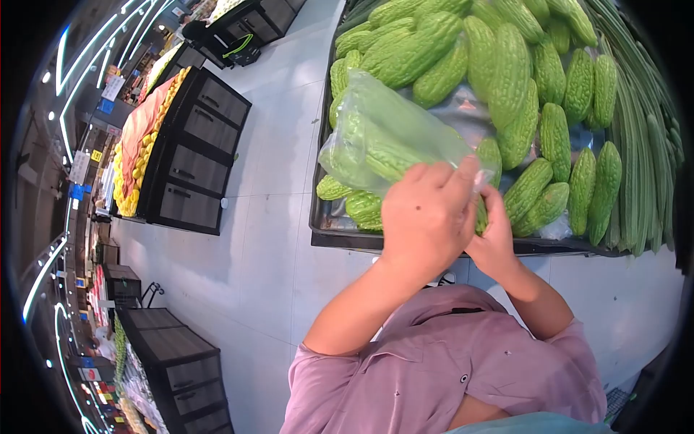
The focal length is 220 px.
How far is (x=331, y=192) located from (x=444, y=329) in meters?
0.353

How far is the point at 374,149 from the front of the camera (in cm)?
29.3

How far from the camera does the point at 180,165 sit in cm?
143.5

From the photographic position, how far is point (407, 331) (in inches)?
11.70

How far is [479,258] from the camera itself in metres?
0.241

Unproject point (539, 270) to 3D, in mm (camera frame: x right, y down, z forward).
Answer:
(1095, 298, 928)

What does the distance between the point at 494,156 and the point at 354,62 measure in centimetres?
46.2

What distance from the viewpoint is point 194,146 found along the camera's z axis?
5.170 feet

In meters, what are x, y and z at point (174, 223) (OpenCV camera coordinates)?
(-1.504, 0.036, 1.441)

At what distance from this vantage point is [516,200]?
33.1 cm

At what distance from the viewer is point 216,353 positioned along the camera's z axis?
1602 millimetres

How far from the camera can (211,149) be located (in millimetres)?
1749

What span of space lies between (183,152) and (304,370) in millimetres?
2018

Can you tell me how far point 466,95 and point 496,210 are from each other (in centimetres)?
28.1

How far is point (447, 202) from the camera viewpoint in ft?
0.522

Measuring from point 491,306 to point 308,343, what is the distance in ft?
1.059

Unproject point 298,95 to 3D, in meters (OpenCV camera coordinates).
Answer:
(-0.540, -1.254, 1.954)

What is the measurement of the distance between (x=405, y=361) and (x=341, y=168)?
1.012 ft
